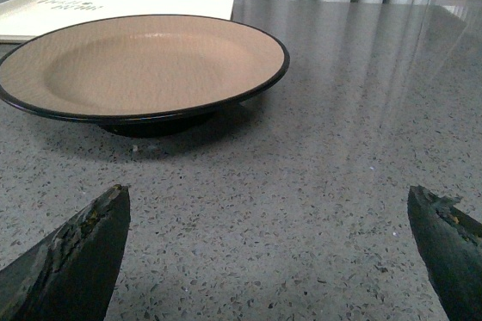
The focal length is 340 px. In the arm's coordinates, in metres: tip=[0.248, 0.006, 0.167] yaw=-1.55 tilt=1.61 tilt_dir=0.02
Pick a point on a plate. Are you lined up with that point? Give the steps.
Plate: at (139, 63)
Spot straight below the gripper: below the image
Offset right in the image ≈ -0.097 m
Offset up in the image ≈ 0.231 m
Image right, in the arm's axes = (cos(yaw), sin(yaw)) = (cos(-1.55), sin(-1.55)) = (0.021, -1.000)
Image up, in the arm's axes = (-sin(yaw), cos(yaw)) = (1.000, 0.021)
Move = offset right * image right + offset up * image up = -0.097 * (0.021, -1.000) + 0.231 * (1.000, 0.021) = (0.229, 0.102) m
Target = tip + move = (0.248, 0.006) + (0.229, 0.102) = (0.477, 0.108) m
Distance to move = sqrt(0.229^2 + 0.102^2) = 0.251 m
Lined up (within 0.02 m)? 0.251 >= 0.02, so no
